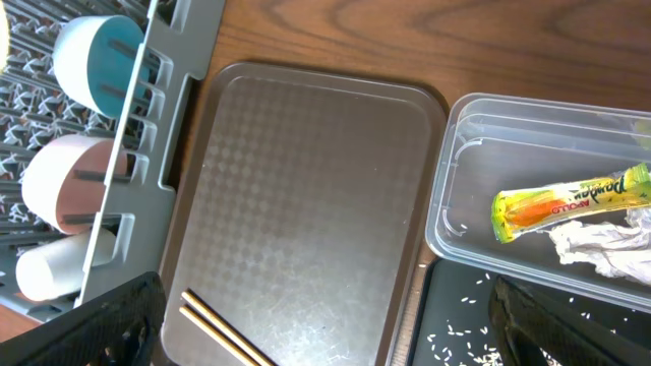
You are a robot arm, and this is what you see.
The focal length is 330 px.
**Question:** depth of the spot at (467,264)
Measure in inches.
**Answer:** 13.4 in

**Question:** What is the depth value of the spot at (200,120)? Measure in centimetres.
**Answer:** 43.9 cm

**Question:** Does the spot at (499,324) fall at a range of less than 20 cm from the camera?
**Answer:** yes

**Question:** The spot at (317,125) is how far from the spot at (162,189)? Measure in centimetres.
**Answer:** 21.4 cm

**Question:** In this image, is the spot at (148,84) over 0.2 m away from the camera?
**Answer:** yes

